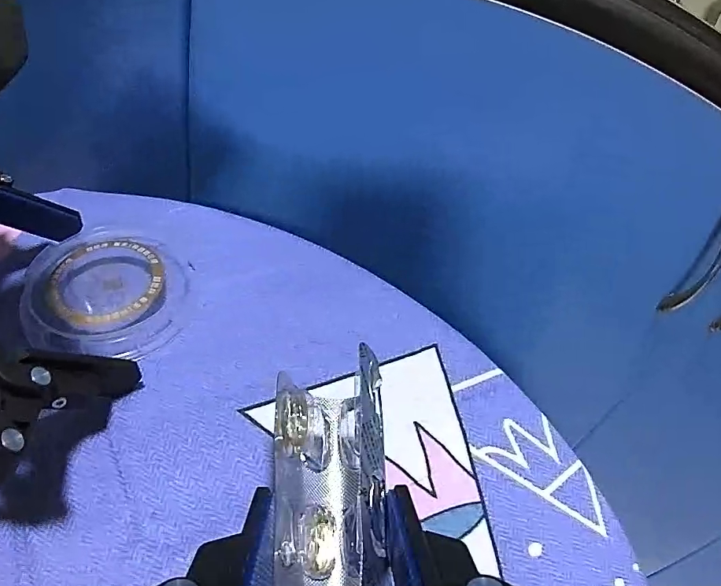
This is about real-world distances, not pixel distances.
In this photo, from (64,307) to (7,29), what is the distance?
0.139 m

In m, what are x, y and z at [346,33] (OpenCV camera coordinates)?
(-0.005, -0.142, 0.237)

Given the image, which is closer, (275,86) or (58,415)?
(58,415)

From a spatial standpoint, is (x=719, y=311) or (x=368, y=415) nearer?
(x=368, y=415)

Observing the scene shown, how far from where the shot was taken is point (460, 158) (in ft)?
0.889

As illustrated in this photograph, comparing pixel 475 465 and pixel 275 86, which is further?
pixel 275 86

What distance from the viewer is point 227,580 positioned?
0.246 feet

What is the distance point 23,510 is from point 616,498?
0.565 meters

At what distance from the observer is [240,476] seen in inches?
6.07

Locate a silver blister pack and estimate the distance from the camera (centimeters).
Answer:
(327, 487), 13.0 centimeters

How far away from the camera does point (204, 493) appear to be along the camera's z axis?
147mm

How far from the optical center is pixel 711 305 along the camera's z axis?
0.939ft

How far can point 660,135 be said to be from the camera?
22.7cm

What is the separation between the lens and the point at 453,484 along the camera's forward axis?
16.9 cm

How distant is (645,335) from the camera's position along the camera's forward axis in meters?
0.317

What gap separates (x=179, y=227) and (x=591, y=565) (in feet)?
0.830

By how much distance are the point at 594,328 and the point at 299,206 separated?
225 millimetres

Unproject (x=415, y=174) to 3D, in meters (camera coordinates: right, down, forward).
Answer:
(0.033, -0.072, 0.284)
